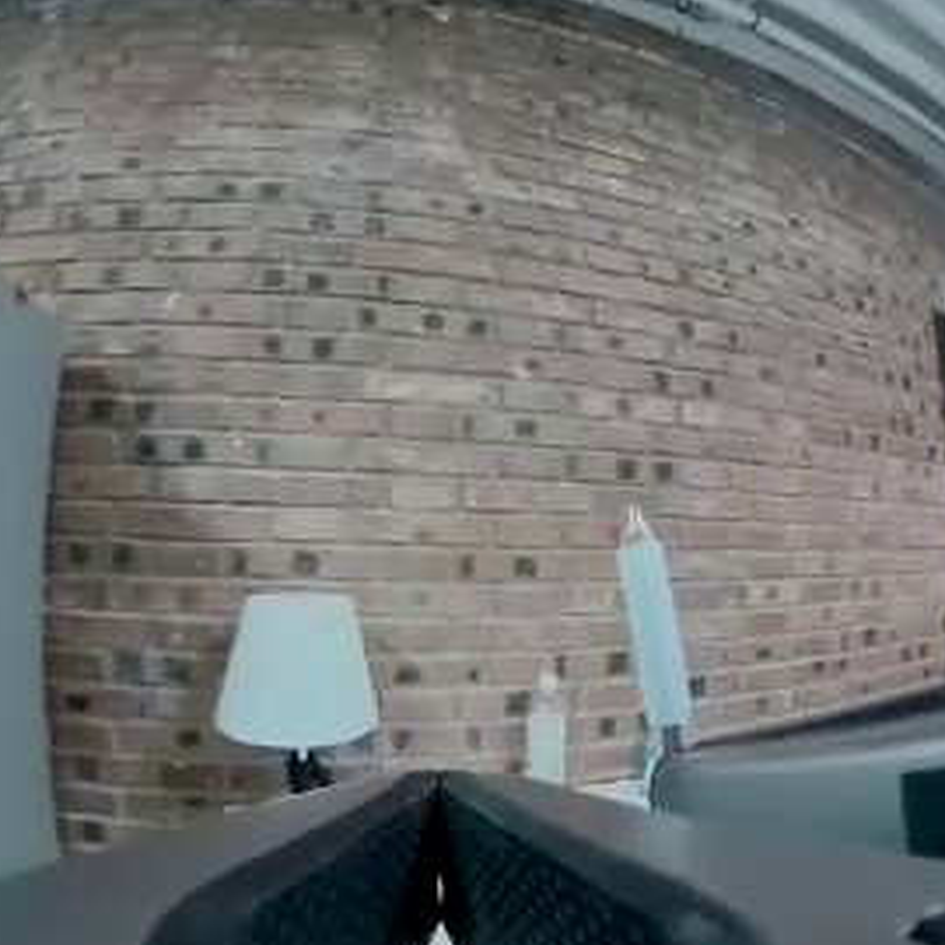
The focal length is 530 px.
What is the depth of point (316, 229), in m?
0.847
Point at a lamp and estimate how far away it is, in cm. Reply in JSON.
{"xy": [299, 687], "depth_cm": 60.5}
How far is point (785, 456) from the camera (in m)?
0.990
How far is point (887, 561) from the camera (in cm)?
103.6
